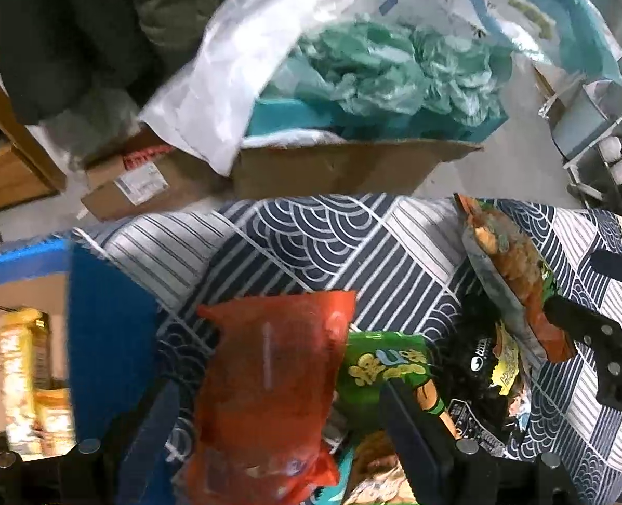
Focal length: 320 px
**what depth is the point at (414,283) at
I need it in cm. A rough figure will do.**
23 cm or so.

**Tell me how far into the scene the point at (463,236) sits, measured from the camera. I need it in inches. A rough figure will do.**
The depth is 9 in.

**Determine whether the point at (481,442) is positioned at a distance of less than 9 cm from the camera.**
No

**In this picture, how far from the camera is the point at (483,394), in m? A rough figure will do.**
Estimated at 0.18 m.

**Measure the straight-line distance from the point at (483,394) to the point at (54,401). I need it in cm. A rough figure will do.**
Best guess: 29 cm.

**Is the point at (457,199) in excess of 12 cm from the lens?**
Yes

